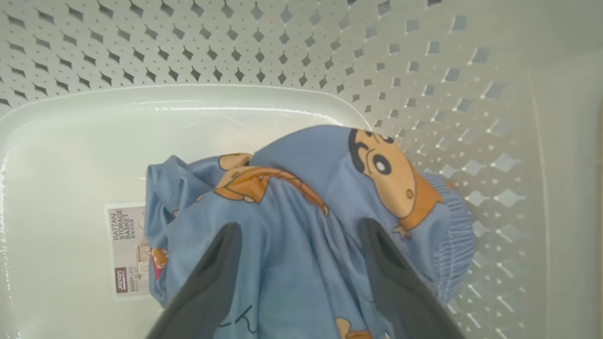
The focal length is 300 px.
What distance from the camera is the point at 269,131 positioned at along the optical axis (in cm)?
19.8

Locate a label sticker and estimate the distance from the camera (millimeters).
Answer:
(125, 248), 170 millimeters

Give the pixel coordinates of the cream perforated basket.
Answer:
(84,31)

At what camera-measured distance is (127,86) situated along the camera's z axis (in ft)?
0.57

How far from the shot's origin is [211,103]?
0.613 ft

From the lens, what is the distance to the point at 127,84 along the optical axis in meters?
0.17

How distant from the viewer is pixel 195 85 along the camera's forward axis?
0.591ft

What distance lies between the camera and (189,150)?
18.2 cm

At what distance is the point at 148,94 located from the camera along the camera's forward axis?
0.18 metres

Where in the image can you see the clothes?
(296, 267)
